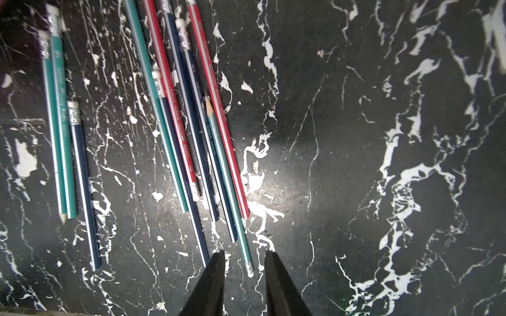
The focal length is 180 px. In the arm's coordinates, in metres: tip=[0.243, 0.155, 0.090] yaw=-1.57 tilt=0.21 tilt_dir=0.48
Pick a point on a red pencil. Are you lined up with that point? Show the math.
Red pencil: pixel (199, 21)
Where the gripper would land: (254, 192)
Error right in the image ≈ -0.043 m
Error up in the image ≈ 0.131 m
Image right, in the arm's axes = (cos(yaw), sin(yaw)) = (cos(-1.57), sin(-1.57)) = (0.001, -1.000)
Image up, in the arm's axes = (-sin(yaw), cos(yaw)) = (1.000, 0.001)
Move = error right · image right + error up · image up = -0.043 · (0.001, -1.000) + 0.131 · (1.000, 0.001) = (0.131, 0.043) m
New position = tip + move = (0.243, 0.155) + (0.131, 0.043) = (0.374, 0.198) m
Length of the move = √(0.131² + 0.043²) = 0.138 m
Lined up (within 0.02 m)? 0.138 ≥ 0.02, so no
